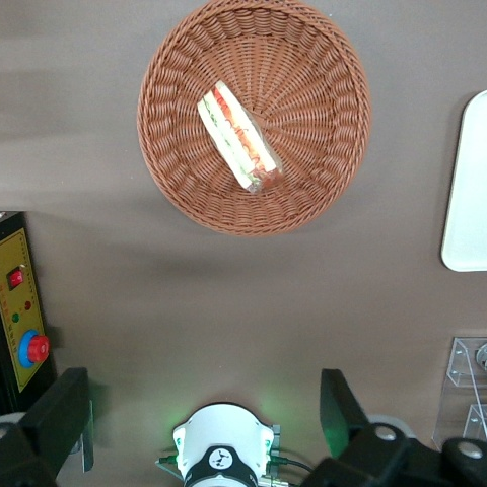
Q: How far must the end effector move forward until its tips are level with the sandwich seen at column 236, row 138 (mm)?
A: about 325 mm
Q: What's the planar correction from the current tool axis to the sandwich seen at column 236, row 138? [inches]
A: right: 0.5 in / up: 5.1 in
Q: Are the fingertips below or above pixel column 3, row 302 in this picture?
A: below
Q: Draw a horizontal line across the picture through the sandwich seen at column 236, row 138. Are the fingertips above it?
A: no
